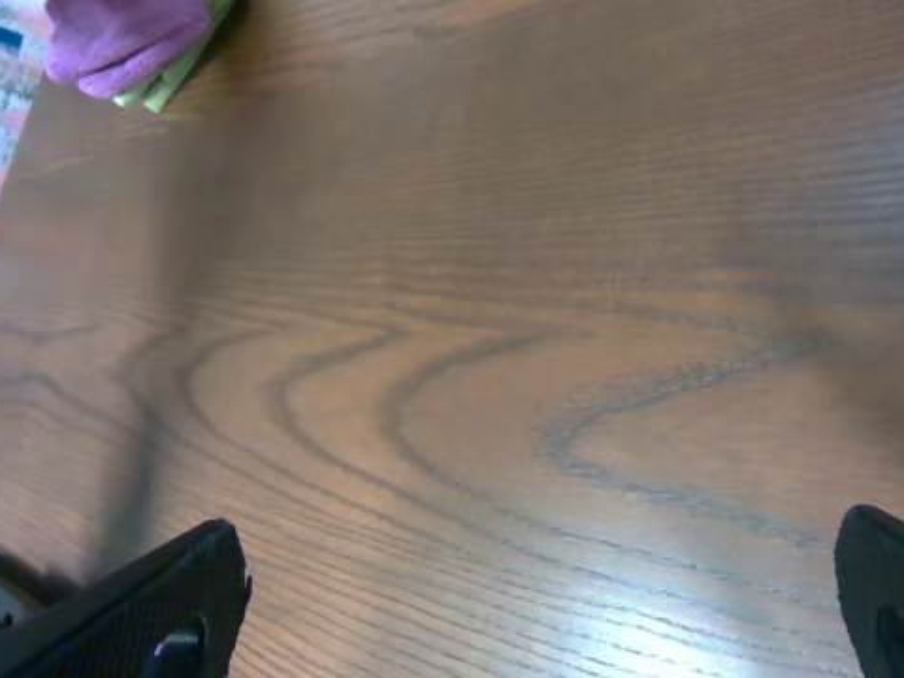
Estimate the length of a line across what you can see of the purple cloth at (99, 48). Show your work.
Real span ≈ 11.6 cm
Endpoints: (49, 48), (185, 48)
Apparent span = 185 - 49 = 136 px
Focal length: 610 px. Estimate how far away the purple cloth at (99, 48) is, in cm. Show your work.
Distance from the camera = focal length * real span / apparent span = 610 * 11.6 / 136 = 52.0 cm
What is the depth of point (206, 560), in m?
0.086
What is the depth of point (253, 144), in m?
0.446
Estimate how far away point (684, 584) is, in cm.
20.5
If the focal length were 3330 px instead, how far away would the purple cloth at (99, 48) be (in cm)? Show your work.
Distance from the camera = focal length * real span / apparent span = 3330 * 11.6 / 136 = 284.0 cm
